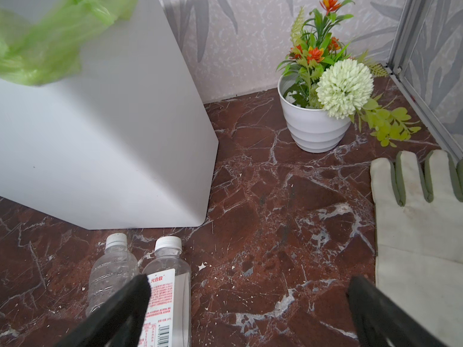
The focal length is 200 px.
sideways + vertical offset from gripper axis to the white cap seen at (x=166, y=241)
Left 4.7 inches, down 5.8 inches.
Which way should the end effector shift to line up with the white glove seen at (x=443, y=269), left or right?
Right.
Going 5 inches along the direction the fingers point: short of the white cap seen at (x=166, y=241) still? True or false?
True.
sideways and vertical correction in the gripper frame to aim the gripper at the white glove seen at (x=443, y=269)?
Right 9.3 inches, down 4.7 inches.
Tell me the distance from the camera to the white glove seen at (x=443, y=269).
~9.4 inches.
